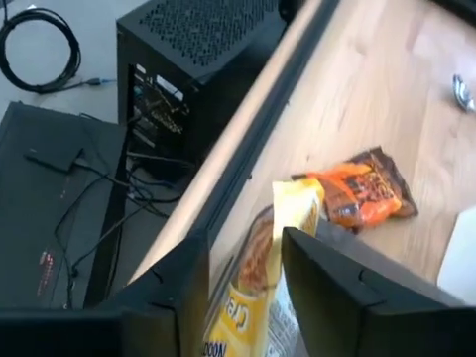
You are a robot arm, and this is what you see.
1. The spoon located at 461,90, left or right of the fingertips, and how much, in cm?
31 right
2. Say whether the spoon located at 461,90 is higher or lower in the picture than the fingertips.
higher
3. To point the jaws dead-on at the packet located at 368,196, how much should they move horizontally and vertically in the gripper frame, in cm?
12 right and 5 down
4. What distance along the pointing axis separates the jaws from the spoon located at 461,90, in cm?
33
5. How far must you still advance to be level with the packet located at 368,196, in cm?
16
